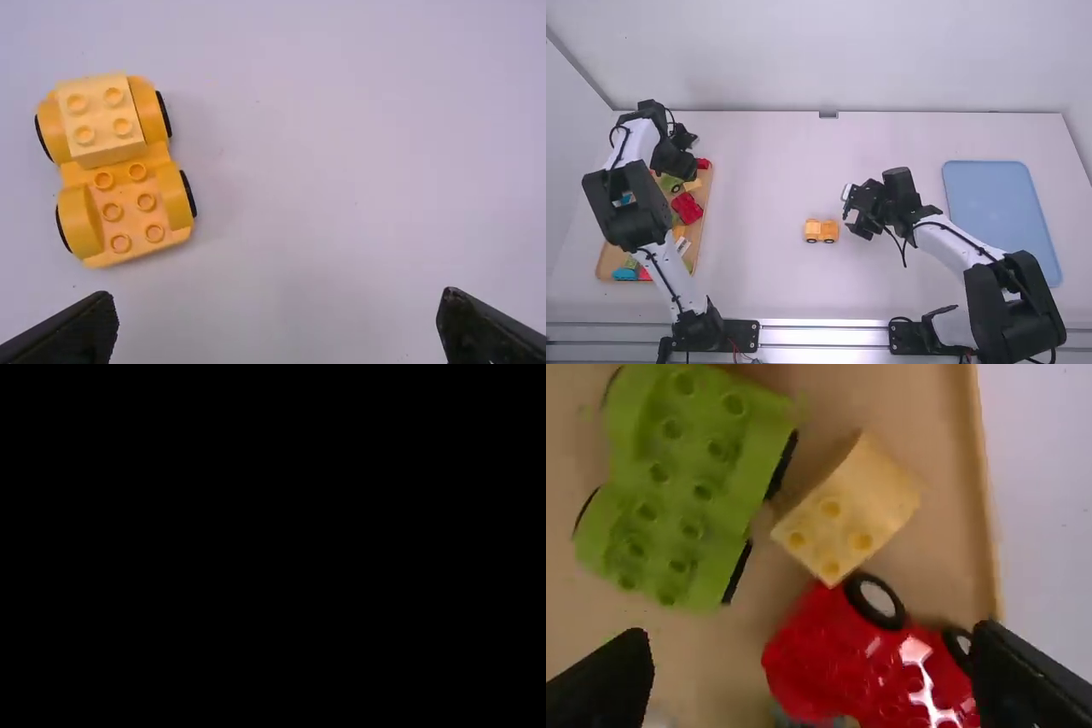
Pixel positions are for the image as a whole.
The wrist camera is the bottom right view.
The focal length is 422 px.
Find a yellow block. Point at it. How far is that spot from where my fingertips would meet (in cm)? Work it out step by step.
Where the fingertips would meet: at (810, 647), depth: about 9.5 cm
Yellow block: at (848, 510), depth: about 14.2 cm
Forward = object depth - fingertip depth = 14.2 - 9.5 = 4.7 cm
Right of the fingertips: about 1.3 cm
Down from the fingertips: about -2.9 cm
Distance = sqrt(forward^2 + right^2 + down^2) = sqrt(4.7^2 + 1.3^2 + (-2.9)^2) = 5.7 cm
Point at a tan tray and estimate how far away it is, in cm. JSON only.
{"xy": [977, 448], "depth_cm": 15.0}
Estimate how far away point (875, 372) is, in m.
0.142
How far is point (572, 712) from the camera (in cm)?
6.4
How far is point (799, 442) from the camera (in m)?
0.155
